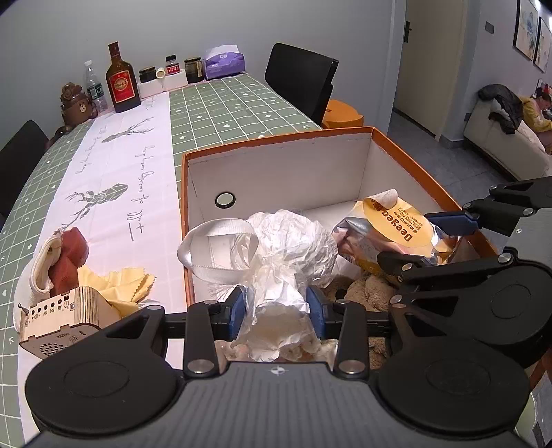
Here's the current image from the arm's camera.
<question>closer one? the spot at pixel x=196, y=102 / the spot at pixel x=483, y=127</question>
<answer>The spot at pixel x=196, y=102, it seems.</answer>
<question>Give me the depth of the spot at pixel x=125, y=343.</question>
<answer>I'd estimate 63 mm.</answer>
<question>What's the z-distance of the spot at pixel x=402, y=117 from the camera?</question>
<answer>2321 mm.</answer>
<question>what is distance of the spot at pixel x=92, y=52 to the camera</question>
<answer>The camera is 592 mm from the spot at pixel x=92, y=52.</answer>
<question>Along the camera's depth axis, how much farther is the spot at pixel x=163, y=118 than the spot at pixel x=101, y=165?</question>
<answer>That's about 136 mm.</answer>
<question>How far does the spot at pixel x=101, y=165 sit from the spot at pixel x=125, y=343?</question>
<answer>Somewhere around 548 mm.</answer>
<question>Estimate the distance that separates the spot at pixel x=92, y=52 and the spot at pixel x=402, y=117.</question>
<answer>My estimate is 2716 mm.</answer>
